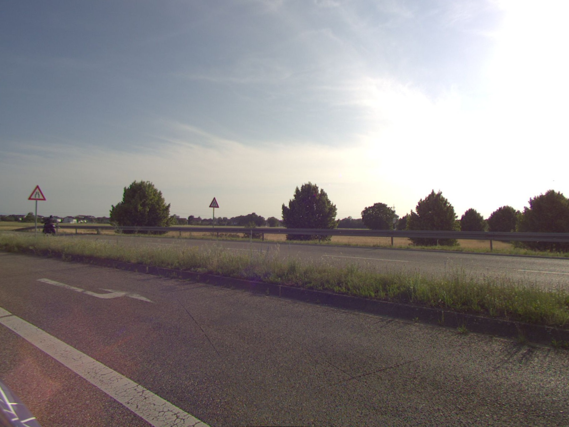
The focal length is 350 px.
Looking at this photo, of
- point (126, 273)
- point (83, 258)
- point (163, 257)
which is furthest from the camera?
point (83, 258)

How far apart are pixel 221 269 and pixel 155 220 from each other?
29736 millimetres

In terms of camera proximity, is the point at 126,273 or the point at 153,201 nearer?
the point at 126,273

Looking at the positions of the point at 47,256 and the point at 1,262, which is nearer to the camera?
the point at 1,262

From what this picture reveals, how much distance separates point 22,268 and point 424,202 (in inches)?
1192

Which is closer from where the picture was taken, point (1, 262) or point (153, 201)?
point (1, 262)

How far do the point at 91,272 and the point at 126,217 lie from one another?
27.1 meters

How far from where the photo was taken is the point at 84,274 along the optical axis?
952 cm

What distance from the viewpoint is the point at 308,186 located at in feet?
104

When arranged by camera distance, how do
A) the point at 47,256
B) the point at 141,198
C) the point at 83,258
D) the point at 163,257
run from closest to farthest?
the point at 163,257 < the point at 83,258 < the point at 47,256 < the point at 141,198

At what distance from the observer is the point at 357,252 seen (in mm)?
13994

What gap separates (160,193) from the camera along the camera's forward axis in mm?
37790

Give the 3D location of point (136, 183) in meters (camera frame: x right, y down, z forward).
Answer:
(-15.34, -3.03, 36.49)

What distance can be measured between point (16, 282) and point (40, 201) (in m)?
10.6

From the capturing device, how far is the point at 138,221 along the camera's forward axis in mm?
34927

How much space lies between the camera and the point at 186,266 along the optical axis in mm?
9040

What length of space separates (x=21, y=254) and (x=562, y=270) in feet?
63.8

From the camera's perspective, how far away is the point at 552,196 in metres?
36.2

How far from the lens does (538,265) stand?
9900 millimetres

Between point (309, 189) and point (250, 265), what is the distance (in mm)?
23576

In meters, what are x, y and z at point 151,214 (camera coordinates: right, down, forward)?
(-13.57, 0.05, 35.97)

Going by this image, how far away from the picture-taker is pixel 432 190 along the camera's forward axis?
32877 mm

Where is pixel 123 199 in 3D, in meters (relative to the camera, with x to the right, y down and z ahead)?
(-16.65, -1.46, 36.58)
